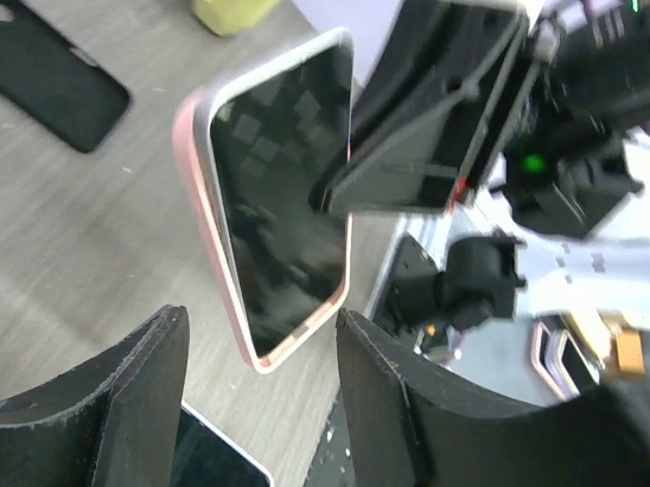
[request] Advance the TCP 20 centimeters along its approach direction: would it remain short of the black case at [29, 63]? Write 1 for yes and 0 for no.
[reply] 1
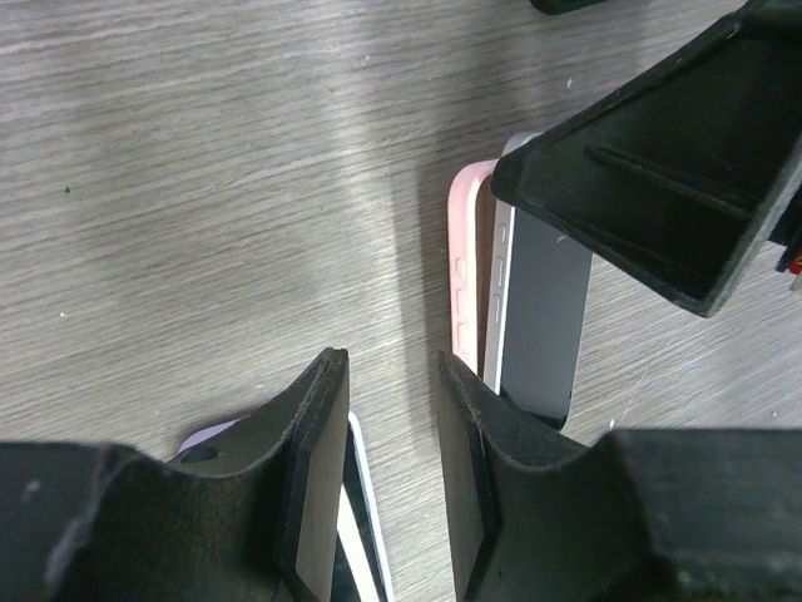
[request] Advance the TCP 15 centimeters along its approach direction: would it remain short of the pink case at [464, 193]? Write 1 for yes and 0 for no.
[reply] 0
